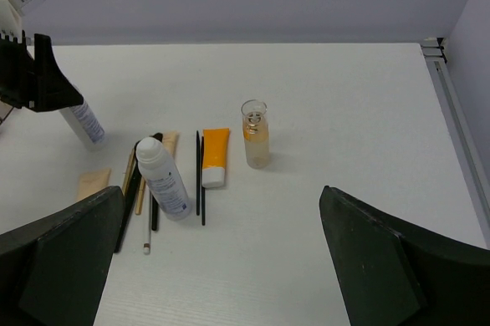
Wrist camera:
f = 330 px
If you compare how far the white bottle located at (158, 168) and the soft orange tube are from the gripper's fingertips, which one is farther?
soft orange tube
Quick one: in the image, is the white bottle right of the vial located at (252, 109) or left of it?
left
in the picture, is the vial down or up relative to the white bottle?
up
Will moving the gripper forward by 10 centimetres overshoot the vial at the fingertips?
Nope
